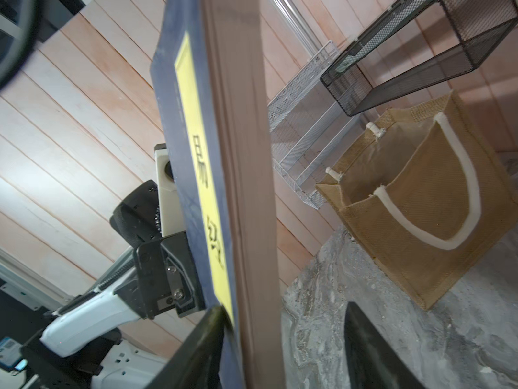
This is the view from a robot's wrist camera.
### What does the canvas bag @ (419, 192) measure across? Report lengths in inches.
approximately 10.0 inches

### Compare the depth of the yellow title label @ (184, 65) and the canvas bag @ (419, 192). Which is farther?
the canvas bag

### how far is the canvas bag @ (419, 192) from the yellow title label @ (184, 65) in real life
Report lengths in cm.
approximately 37.7 centimetres

